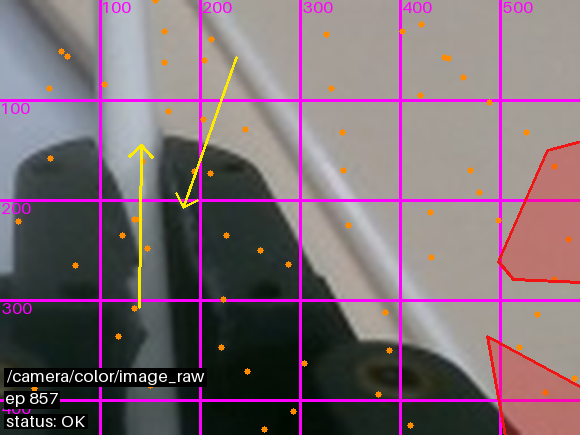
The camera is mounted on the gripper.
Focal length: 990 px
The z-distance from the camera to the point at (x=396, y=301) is twenty-four centimetres.
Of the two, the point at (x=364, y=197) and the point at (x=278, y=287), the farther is the point at (x=364, y=197).
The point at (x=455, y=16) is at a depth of thirty-one centimetres.
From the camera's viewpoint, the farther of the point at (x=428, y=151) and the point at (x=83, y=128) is the point at (x=428, y=151).
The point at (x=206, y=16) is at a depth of twenty-six centimetres.
